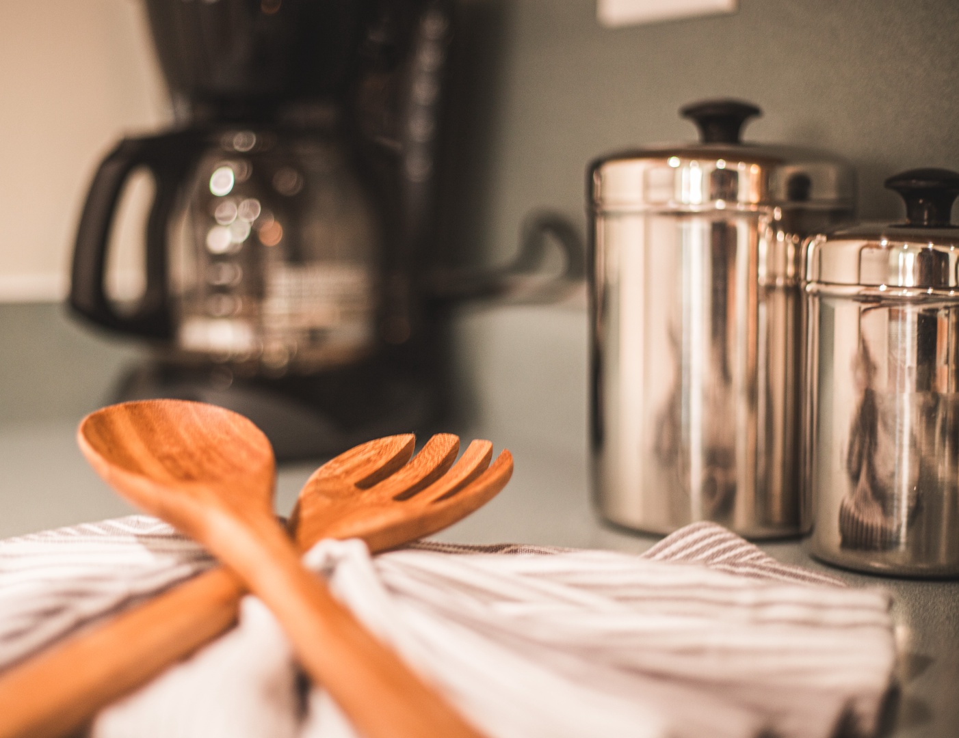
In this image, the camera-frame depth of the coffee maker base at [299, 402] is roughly 80.7 cm.
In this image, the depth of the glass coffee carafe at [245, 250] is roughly 84.4 cm.
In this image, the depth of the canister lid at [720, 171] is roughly 64.9 cm.
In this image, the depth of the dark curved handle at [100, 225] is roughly 80.8 cm.
